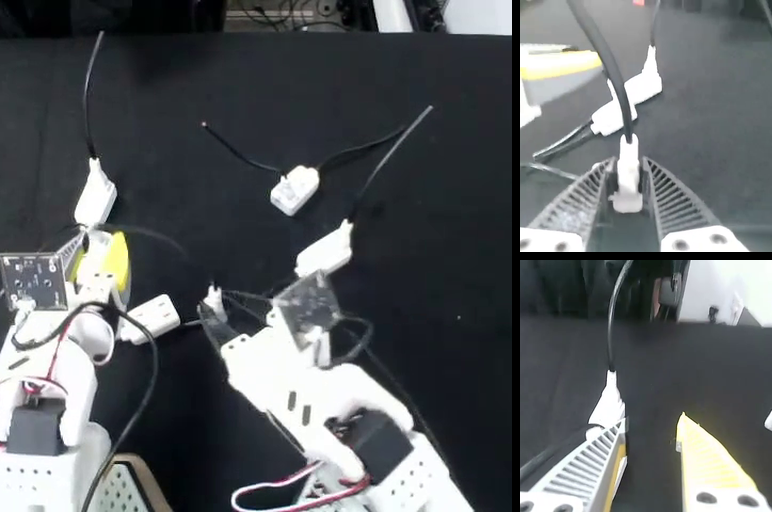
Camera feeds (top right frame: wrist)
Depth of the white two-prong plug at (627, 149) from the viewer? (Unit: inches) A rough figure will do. around 5 in
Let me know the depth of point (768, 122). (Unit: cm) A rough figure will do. around 25 cm
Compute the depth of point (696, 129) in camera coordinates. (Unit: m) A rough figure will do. around 0.25 m
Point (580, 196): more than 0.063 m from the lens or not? yes
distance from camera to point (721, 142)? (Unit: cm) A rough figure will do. around 24 cm
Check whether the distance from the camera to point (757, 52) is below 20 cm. no
